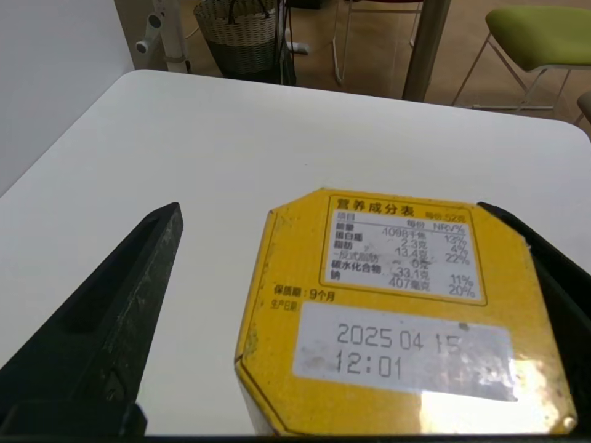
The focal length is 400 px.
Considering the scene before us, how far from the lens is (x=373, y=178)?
42.3cm

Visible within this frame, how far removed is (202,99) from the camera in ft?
1.605

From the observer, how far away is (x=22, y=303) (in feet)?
0.983

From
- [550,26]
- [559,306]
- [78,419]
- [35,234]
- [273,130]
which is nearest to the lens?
[78,419]

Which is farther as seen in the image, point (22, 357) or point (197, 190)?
point (197, 190)

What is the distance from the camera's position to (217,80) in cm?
51.9

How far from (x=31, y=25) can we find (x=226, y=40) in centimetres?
95.4

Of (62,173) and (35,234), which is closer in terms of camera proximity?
(35,234)

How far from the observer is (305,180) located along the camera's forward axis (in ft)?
1.355

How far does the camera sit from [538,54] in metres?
1.055

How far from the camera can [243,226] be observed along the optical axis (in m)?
0.367

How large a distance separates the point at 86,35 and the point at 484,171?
475 mm

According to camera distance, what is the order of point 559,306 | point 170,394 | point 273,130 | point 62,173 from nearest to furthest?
point 559,306 → point 170,394 → point 62,173 → point 273,130

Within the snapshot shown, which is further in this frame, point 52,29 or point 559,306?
point 52,29

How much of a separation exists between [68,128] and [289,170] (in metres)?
0.252

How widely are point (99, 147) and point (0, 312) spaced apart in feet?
0.634

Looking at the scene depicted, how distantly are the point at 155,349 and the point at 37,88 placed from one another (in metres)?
0.294

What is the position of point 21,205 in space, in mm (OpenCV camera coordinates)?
(-252, -15, 360)

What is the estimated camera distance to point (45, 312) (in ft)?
0.974

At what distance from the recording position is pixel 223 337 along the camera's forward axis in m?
0.297

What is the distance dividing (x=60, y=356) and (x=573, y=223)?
465 mm

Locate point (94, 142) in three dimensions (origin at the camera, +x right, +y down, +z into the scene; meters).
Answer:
(-0.216, -0.085, 0.422)

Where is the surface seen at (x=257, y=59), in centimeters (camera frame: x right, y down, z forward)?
(-12.4, -53.0, 129.0)
